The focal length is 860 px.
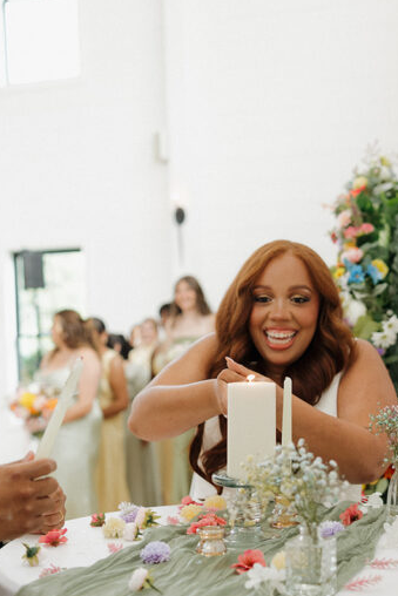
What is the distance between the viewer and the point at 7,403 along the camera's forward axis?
8.85 m

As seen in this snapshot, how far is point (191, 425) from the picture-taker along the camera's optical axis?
7.81ft

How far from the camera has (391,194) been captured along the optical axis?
366 cm

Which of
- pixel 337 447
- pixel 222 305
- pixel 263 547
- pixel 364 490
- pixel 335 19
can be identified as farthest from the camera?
pixel 335 19

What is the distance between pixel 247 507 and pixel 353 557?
28 cm

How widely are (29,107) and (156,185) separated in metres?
1.66

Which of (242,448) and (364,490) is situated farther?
(364,490)

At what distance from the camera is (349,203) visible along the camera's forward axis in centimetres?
367

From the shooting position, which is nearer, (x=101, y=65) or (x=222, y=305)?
(x=222, y=305)

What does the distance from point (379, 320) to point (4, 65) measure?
23.3 ft

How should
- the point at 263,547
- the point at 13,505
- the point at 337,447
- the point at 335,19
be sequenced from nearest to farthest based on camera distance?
the point at 13,505
the point at 263,547
the point at 337,447
the point at 335,19

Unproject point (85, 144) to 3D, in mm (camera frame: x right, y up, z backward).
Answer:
(-1165, 1550, -8940)

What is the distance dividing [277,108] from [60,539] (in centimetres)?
691

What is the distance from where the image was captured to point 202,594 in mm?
1391

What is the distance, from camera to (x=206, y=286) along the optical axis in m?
8.38

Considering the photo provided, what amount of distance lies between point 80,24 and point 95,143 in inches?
48.8

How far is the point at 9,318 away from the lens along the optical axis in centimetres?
911

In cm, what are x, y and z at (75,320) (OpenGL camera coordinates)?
(-86, -16, -600)

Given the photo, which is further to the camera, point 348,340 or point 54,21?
point 54,21

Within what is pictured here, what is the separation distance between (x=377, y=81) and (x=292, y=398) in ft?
20.8

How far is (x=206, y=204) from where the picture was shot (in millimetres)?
8391

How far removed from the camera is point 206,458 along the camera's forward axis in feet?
7.96

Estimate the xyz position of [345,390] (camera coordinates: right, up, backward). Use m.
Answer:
(0.42, -0.26, -2.44)
